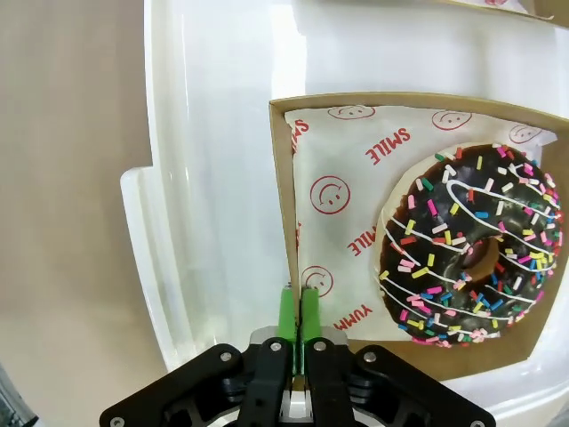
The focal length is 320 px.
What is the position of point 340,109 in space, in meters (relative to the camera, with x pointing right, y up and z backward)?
(0.024, 0.047, -0.130)

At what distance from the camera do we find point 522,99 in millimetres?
121

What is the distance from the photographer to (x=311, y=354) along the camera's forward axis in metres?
0.10

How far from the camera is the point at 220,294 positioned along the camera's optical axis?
6.45 inches

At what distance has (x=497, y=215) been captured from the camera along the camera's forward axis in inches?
4.07

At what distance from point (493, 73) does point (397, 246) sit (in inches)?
3.78

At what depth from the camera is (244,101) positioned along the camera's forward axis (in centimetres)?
13.5

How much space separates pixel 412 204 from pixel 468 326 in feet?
0.20

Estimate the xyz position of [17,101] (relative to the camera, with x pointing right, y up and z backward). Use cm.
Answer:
(-17.5, 7.8, -14.7)

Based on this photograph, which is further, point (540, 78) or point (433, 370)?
point (433, 370)

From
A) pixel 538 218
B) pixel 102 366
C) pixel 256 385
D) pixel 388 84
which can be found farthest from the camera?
pixel 102 366

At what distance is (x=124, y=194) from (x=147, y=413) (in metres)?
0.10

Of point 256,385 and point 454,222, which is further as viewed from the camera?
point 454,222

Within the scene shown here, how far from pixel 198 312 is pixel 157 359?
0.07 meters

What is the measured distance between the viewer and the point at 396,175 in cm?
13.8

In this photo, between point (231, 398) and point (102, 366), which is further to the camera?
point (102, 366)

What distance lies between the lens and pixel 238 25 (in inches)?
4.90

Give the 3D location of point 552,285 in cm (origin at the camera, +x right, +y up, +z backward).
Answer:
(13.7, -3.3, -12.2)

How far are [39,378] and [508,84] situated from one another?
438mm

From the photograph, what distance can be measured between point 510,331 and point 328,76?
0.17 m

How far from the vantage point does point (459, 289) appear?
117 mm

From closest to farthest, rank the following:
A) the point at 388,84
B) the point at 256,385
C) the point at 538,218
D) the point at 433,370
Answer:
the point at 256,385, the point at 538,218, the point at 388,84, the point at 433,370

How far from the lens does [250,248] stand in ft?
0.51
